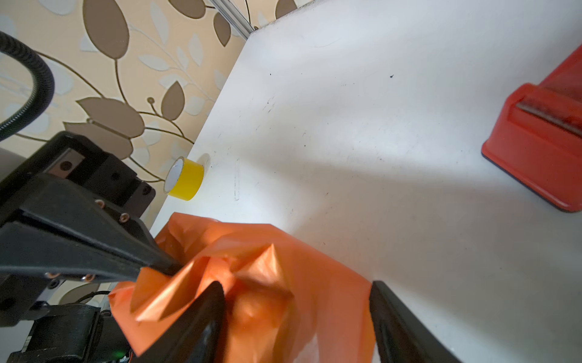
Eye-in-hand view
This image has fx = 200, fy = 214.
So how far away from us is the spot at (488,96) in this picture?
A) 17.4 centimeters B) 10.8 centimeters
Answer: A)
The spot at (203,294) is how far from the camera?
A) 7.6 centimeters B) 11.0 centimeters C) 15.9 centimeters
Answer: A)
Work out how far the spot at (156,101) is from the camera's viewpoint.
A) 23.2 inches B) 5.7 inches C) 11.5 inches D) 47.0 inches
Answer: A)
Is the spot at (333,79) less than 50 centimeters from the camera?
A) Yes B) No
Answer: A)
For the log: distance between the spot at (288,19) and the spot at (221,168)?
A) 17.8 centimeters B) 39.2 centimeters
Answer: B)
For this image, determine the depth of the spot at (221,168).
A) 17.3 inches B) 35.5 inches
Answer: A)
